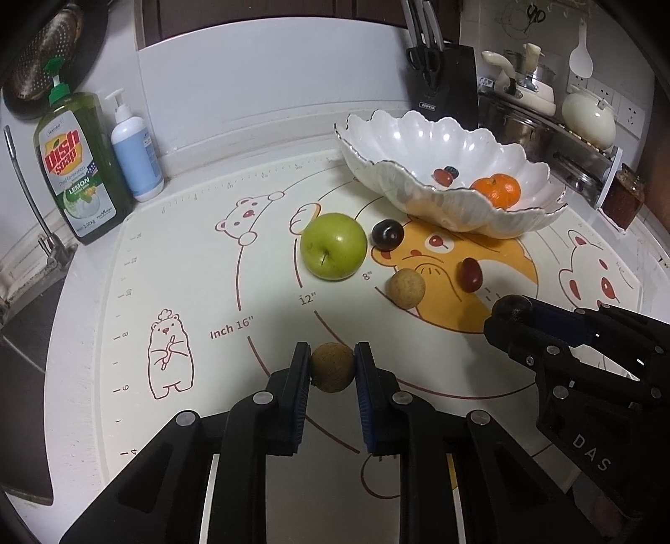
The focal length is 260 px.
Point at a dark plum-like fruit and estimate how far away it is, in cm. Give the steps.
Position in the image: (388, 234)
Opposite edges: (387, 219), (387, 251)
Apparent size = 251 − 219 = 32 px
True size ≈ 2.7 cm
Distance from the camera = focal length × true size ÷ apparent size = 260 × 2.7 ÷ 32 = 21.9 cm
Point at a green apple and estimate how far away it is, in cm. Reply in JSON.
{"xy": [333, 245], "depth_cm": 16.9}
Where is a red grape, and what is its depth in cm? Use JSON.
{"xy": [470, 274], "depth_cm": 18.1}
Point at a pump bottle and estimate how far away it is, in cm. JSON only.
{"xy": [136, 159], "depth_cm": 25.6}
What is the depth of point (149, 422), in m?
0.121
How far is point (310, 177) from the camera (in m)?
0.312
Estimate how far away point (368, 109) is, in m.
0.437
